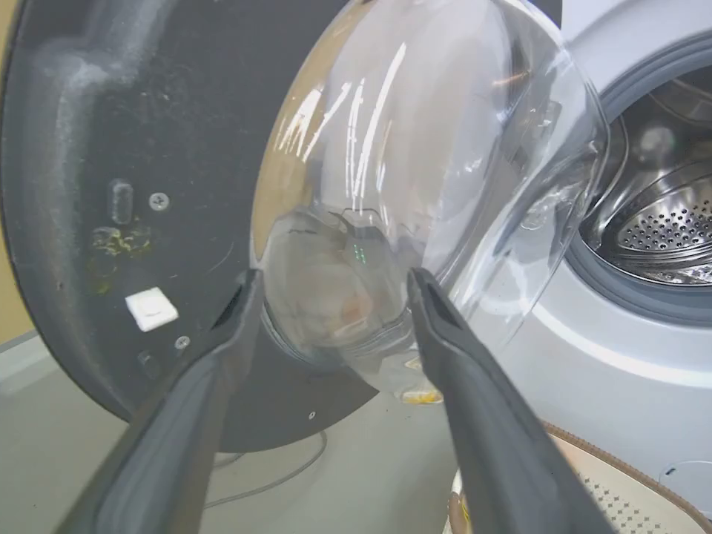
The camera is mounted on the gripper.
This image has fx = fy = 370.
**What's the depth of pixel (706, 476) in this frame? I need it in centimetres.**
approx. 51.4 cm

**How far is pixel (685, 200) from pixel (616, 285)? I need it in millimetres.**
approx. 357 mm

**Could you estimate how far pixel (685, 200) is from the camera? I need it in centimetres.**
approx. 66.3 cm

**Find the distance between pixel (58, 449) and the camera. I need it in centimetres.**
approx. 55.9 cm

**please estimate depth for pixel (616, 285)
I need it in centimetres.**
approx. 48.0 cm

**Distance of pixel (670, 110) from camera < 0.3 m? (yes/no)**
no

